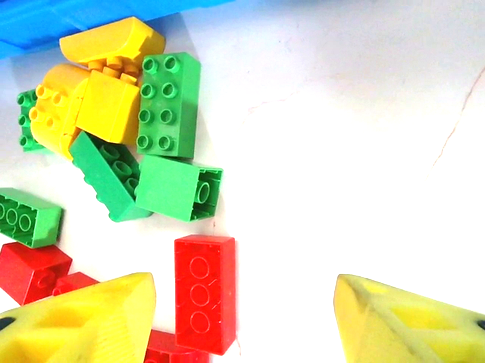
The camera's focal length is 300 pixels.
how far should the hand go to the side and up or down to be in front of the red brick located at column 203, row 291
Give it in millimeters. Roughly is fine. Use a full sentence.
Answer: The gripper is lined up with the red brick located at column 203, row 291 once it moves 24 millimeters to the left and 63 millimeters down.
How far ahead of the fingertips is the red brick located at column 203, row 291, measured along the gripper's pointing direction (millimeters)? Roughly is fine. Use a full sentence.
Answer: To be level with the red brick located at column 203, row 291, the gripper must still advance 57 millimeters.
